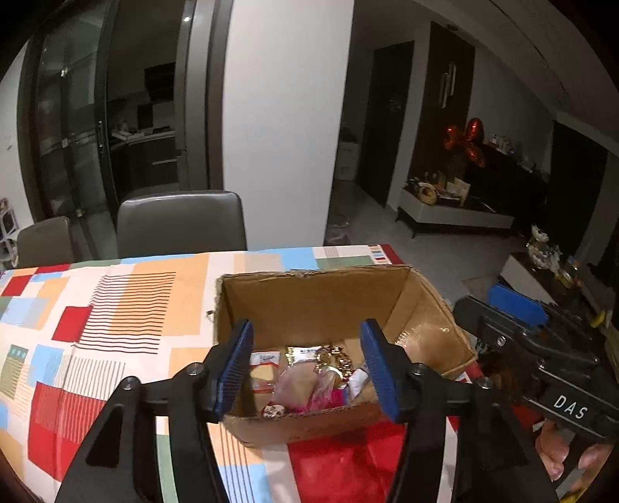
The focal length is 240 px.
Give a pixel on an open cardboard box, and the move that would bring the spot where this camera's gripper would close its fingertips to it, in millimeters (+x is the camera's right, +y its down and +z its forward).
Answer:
(317, 302), offset (14, 12, 150)

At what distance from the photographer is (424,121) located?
5.974 feet

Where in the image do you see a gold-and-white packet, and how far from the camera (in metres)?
(306, 354), 0.316 metres

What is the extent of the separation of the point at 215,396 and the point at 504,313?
0.144 meters

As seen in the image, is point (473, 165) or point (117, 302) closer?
point (117, 302)

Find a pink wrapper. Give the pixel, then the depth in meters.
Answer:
[321,395], 0.272 meters

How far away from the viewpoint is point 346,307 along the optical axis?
0.297m

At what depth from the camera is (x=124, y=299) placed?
37.0 centimetres

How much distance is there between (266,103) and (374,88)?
2.454m

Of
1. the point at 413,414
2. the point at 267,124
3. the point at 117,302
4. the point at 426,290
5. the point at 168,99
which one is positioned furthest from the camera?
the point at 168,99

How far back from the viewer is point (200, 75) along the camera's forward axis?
2.795 feet

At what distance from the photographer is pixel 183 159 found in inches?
48.70

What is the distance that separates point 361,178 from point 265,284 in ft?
10.789

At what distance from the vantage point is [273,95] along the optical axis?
3.057ft

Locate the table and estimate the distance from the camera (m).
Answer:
(116, 310), 0.346 m

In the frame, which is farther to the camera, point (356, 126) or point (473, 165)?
point (356, 126)

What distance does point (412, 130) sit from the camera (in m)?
1.975

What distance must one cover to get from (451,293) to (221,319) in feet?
6.046

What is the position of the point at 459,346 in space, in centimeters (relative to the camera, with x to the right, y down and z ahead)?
(15.5, 8.5, 19.6)

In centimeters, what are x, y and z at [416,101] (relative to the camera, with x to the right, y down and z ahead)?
(110.5, -162.8, 179.6)

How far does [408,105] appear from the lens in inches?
76.13
